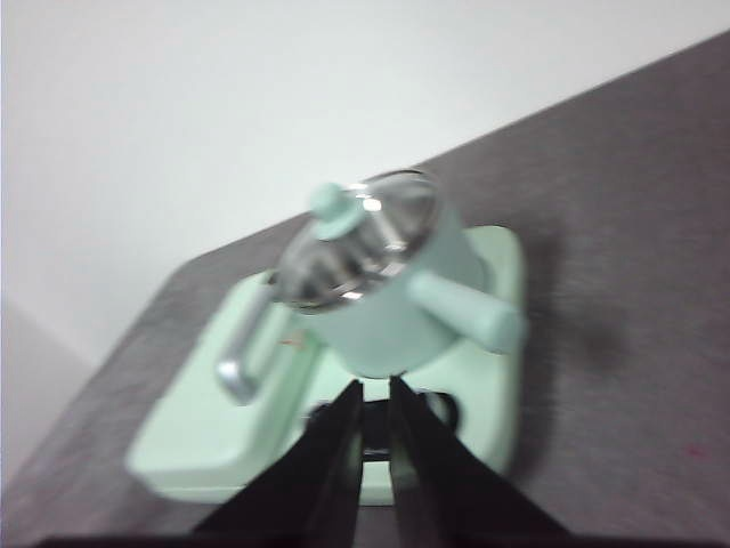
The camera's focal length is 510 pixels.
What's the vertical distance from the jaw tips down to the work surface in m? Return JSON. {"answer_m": 0.231}
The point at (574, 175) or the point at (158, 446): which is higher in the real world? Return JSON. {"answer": "point at (158, 446)"}
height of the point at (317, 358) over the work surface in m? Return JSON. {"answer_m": 0.056}
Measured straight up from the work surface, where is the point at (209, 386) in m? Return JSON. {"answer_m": 0.086}
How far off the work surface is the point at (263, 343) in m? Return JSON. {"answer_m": 0.100}
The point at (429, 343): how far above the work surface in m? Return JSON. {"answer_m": 0.071}
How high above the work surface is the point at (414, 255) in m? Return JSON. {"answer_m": 0.135}
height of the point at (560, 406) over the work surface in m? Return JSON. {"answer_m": 0.000}
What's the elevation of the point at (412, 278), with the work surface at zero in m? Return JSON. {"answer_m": 0.124}
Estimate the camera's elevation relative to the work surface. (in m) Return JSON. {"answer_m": 0.312}
